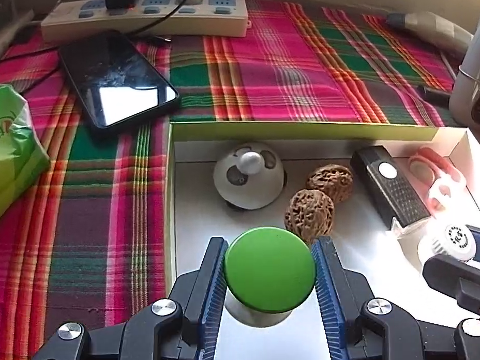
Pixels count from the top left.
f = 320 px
Question: If the green-capped jar @ (270, 269) started tipping sideways toward the black phone, which side of the green-capped jar @ (270, 269), left or right as the camera sees it, would need a brace?
Options: right | left
Answer: left

Question: Where should a robot be, right or left of the power strip, to push it away from the side edge of the picture it's nearest?
Options: right | left
Answer: left

Question: Which of the power strip or the white round gadget does not have the other one to its right, from the camera's view?
Options: the power strip | the white round gadget
Answer: the white round gadget

Question: If the gripper traveled in a straight line from the camera to each object, which trip would be longer, the green-capped jar @ (270, 269) or the black phone?
Options: the black phone | the green-capped jar
Answer: the black phone

Question: With x counting up from the image's left edge, would assigning the white round gadget's x to the black phone by mistake give an x that is too small or too large?
Options: too large | too small
Answer: too large

Question: Would the small white-lidded jar @ (451, 240) have a smaller row number than the white round gadget in an image array where row 0 is the top?
Options: no | yes
Answer: no

